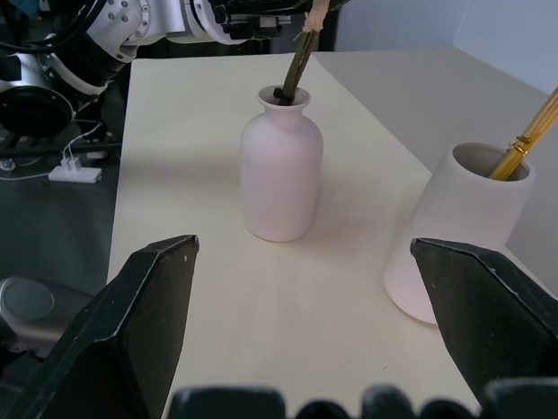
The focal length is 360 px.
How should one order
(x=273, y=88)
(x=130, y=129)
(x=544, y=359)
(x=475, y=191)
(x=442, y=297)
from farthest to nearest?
(x=130, y=129), (x=273, y=88), (x=475, y=191), (x=442, y=297), (x=544, y=359)

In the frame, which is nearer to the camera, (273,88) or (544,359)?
(544,359)

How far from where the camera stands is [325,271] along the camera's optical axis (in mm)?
332

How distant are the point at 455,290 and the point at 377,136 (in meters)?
0.483

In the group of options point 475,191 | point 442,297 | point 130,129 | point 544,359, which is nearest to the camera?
point 544,359

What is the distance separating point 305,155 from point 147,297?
0.246m

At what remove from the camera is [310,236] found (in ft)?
1.192

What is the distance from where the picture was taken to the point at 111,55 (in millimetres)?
318

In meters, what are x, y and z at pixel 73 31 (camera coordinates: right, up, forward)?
(-0.174, 0.151, 0.295)

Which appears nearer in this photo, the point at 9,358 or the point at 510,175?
the point at 510,175

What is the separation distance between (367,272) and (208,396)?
0.301 meters

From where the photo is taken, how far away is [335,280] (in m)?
0.323

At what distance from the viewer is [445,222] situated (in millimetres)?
234

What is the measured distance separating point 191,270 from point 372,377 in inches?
8.14

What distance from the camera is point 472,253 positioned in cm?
7.8

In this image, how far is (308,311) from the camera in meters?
0.296

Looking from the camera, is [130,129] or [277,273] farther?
[130,129]

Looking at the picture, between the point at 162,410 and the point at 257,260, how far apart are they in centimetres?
26.7

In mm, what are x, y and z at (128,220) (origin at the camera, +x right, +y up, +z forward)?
(-159, -12, 371)

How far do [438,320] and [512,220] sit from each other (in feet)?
0.584

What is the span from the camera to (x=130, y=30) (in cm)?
30.7

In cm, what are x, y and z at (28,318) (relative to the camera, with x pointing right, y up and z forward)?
(-26.8, -11.7, 37.2)

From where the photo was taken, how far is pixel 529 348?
61 millimetres
